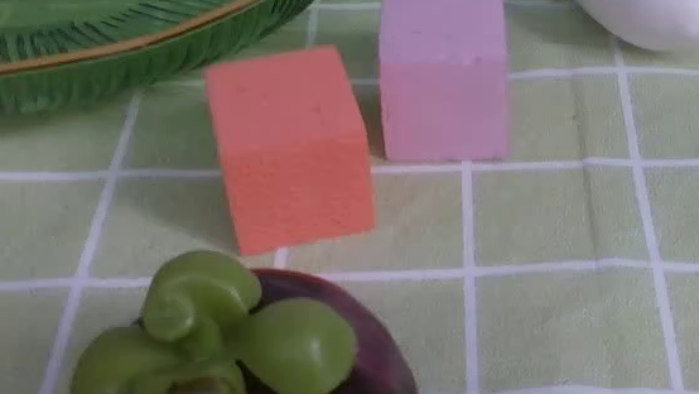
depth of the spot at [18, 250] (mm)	306
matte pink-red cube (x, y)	[294, 150]
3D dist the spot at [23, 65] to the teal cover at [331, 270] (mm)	Not found.
